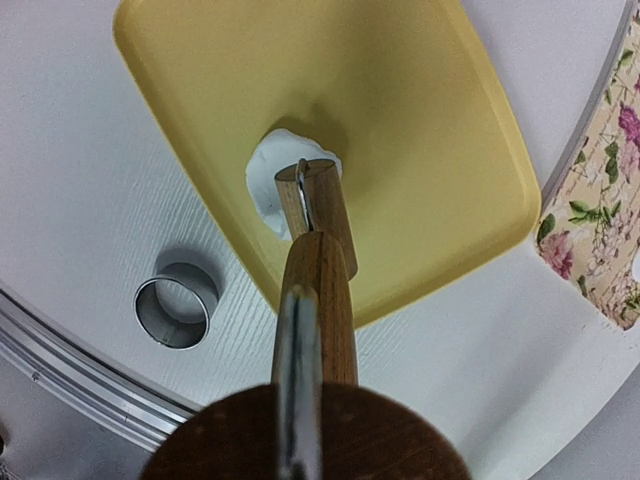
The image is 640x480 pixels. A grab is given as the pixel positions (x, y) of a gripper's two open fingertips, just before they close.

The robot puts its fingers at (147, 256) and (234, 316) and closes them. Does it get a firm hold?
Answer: Yes

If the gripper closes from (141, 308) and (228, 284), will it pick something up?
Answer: Yes

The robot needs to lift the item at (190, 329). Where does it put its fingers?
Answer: [[141, 267], [222, 331]]

